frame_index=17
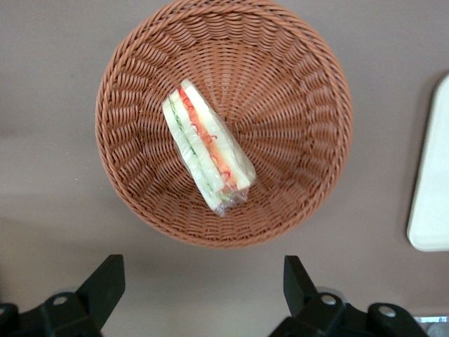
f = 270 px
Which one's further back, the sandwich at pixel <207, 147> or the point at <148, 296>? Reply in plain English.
The point at <148, 296>, it's more distant.

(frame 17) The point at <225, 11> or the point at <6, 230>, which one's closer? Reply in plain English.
The point at <225, 11>, I think.

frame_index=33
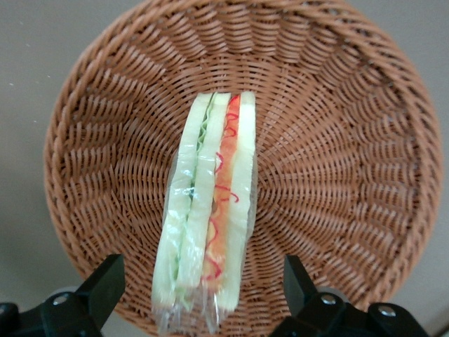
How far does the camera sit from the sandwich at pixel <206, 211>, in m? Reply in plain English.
I'd say 0.157 m.

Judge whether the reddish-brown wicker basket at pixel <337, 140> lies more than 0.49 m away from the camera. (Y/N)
N

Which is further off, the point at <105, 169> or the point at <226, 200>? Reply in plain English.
The farther one is the point at <105, 169>.

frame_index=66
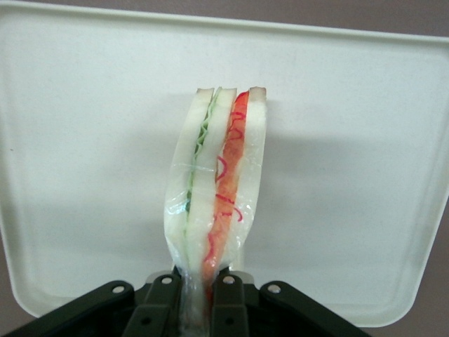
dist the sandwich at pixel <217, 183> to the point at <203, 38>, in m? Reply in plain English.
My estimate is 0.121 m.

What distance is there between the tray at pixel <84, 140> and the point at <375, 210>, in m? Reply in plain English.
Just about 0.257 m.

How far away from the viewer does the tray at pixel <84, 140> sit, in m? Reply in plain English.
Roughly 0.217 m.

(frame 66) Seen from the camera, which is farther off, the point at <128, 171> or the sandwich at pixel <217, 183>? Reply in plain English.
The point at <128, 171> is farther.

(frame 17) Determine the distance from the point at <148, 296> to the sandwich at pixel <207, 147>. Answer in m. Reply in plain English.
0.317 m

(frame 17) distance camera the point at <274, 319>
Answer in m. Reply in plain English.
About 0.476 m.

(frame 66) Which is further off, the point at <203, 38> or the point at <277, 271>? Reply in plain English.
The point at <277, 271> is farther.

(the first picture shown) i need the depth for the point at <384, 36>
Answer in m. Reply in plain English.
Maybe 0.326 m.

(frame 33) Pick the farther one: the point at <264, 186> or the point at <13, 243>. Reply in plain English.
Looks like the point at <13, 243>.

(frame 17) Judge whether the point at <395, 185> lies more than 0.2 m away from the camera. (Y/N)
Y

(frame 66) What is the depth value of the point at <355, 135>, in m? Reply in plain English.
0.223 m or so.

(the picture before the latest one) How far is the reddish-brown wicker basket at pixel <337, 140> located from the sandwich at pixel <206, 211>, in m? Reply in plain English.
Roughly 0.136 m in a straight line.

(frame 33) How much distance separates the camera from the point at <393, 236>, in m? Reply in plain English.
The depth is 0.211 m.

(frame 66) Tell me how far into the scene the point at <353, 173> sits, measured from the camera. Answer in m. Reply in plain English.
0.232 m, roughly.

